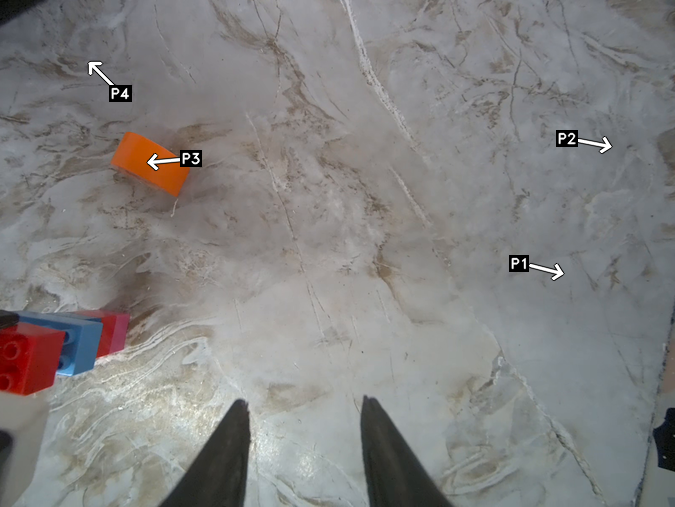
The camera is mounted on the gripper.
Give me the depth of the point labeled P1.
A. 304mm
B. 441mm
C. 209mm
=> A
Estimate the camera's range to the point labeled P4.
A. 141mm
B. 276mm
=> B
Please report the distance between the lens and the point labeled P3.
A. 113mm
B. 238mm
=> B
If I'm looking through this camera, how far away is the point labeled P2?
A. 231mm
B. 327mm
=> B
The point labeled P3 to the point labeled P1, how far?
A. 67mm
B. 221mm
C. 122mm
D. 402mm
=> D
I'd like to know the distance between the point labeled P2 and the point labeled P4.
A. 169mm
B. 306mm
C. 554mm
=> C
